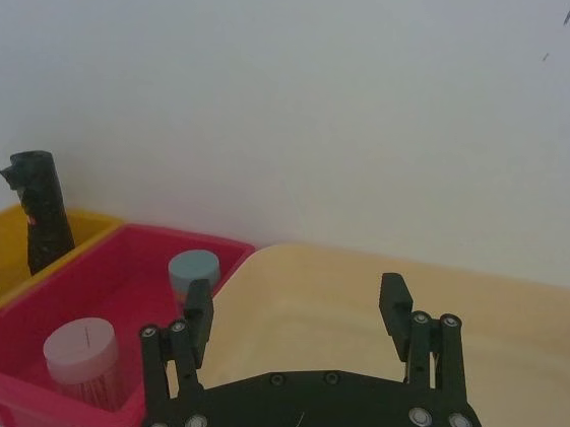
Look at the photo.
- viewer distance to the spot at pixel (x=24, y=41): 0.454 m
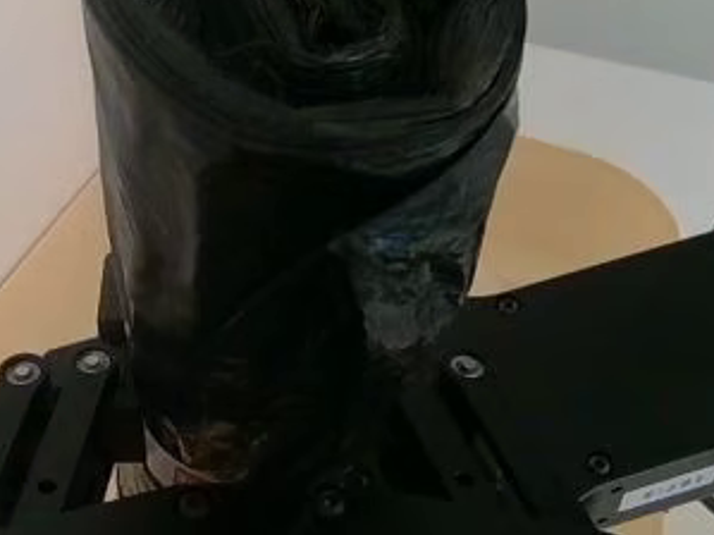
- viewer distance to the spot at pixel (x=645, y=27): 0.743 m
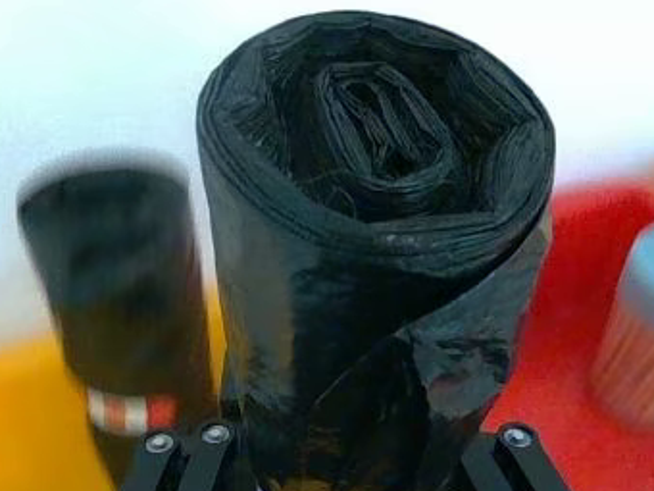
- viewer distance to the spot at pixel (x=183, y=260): 0.221 m
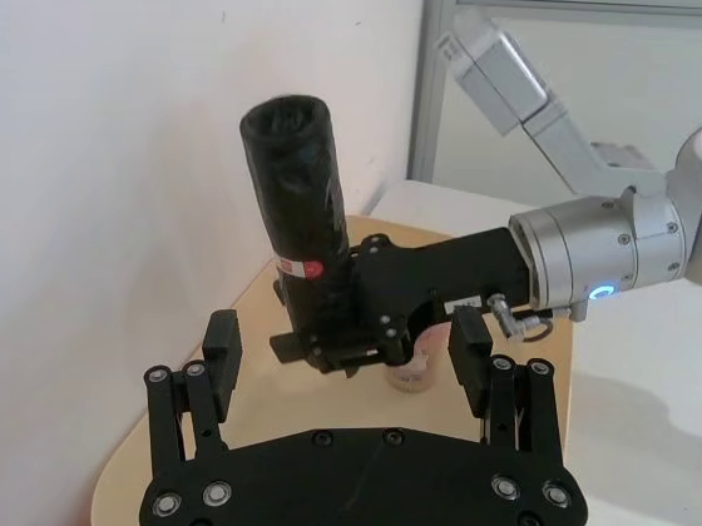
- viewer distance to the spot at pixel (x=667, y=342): 0.483 m
